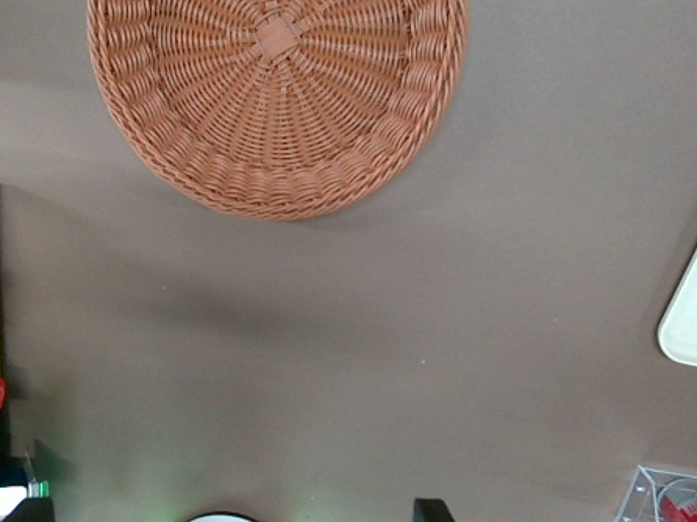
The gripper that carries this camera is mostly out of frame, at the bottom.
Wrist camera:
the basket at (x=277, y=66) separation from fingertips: 44.4 cm
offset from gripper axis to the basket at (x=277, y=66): 0.9 cm to the right, 20.2 cm up
